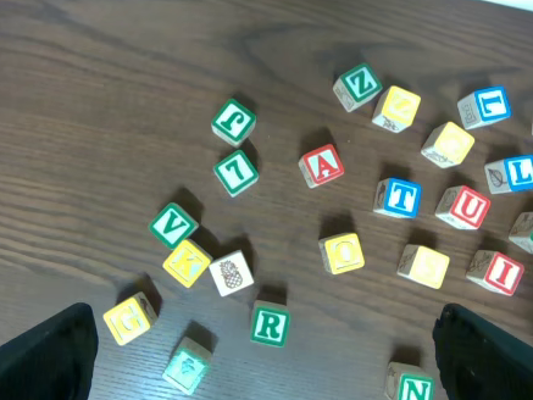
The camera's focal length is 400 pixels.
**Question:** In the camera's image, would moving the block at <448, 144> straight to the right head it toward the yellow cube at <188, 261>?
[A] yes [B] no
**Answer:** [B]

**Question:** If you tore the picture into two strips with a vertical tear separating the block at <448, 144> from the yellow cube at <188, 261>, which strip would the block at <448, 144> be on, the right or left strip?
[A] left [B] right
**Answer:** [B]

